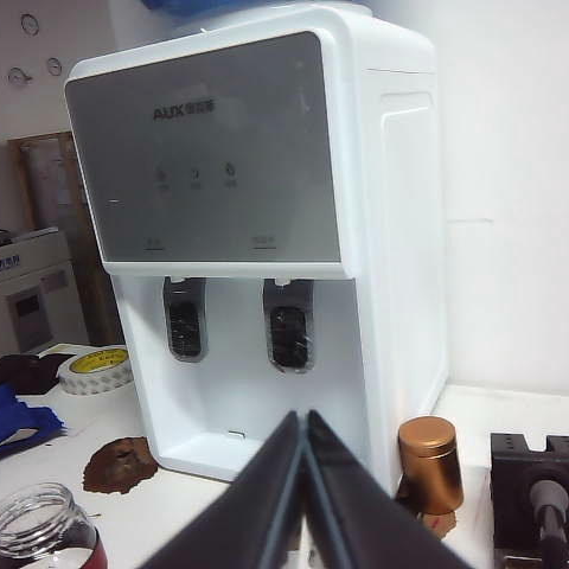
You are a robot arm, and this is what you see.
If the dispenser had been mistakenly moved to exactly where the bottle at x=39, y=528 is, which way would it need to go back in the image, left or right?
right
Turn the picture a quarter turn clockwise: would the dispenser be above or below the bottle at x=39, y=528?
below
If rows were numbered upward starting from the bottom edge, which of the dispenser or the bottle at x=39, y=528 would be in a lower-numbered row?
the bottle
